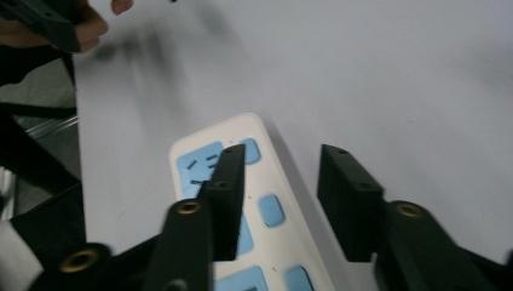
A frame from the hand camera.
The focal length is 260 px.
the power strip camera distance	139 mm
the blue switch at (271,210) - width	12 mm
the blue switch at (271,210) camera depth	153 mm
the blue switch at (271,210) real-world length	18 mm
